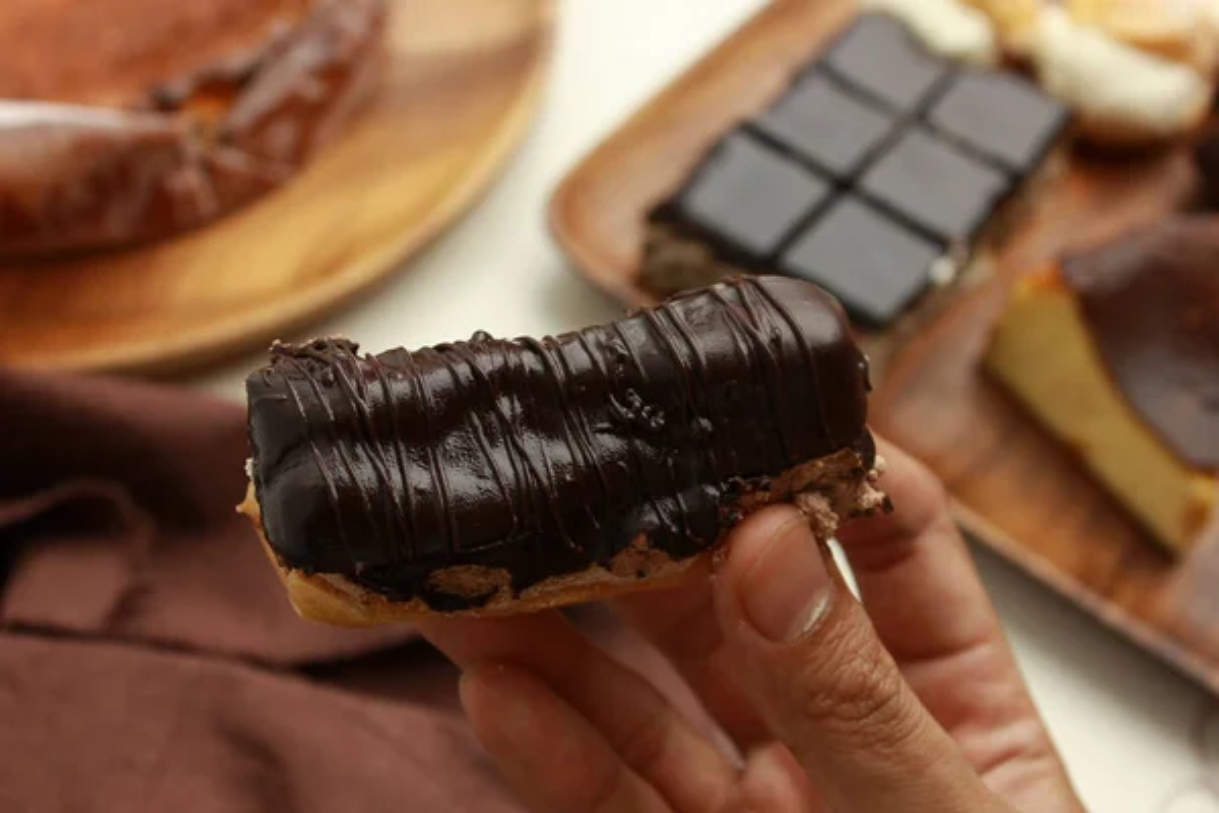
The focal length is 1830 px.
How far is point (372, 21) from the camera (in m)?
0.441
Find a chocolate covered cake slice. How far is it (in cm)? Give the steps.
Position in the image: (864, 177)
Edge pixels: (645, 259), (1063, 108)
Size in the image = sqrt((1063 - 645)^2 + (259 - 108)^2) = 444 px
Actual size: about 10.4 cm
Depth = focal length * actual size / size in the image = 1830 * 10.4 / 444 = 42.9 cm
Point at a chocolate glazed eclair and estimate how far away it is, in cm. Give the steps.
Position in the image: (553, 454)
Edge pixels: (242, 509), (864, 399)
Size in the image = sqrt((864 - 242)^2 + (509 - 399)^2) = 632 px
Actual size: about 8.7 cm
Depth = focal length * actual size / size in the image = 1830 * 8.7 / 632 = 25.2 cm
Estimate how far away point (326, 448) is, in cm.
24.4
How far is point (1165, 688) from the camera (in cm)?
37.3
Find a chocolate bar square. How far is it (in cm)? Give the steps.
Position in the image: (746, 200)
Edge pixels: (655, 218), (827, 183)
Size in the image = sqrt((827 - 655)^2 + (218 - 183)^2) = 176 px
Actual size: about 4.0 cm
Depth = focal length * actual size / size in the image = 1830 * 4.0 / 176 = 41.6 cm
